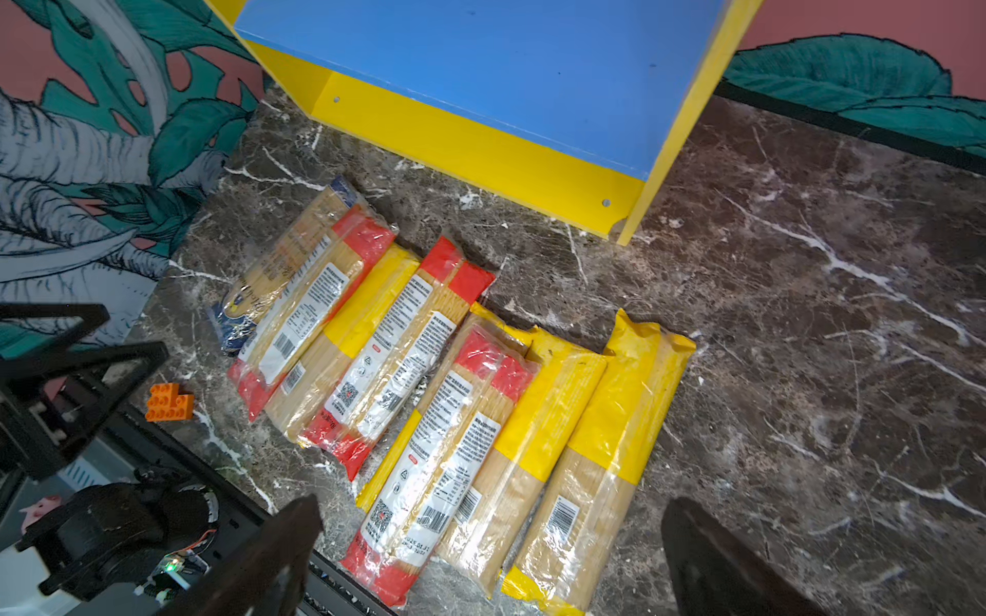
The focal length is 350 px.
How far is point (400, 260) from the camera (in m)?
0.444
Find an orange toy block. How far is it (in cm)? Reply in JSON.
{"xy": [169, 407], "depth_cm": 47.6}
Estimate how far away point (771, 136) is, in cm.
42.2
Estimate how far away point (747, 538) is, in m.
0.358
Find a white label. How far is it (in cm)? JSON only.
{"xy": [364, 368], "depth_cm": 41.9}
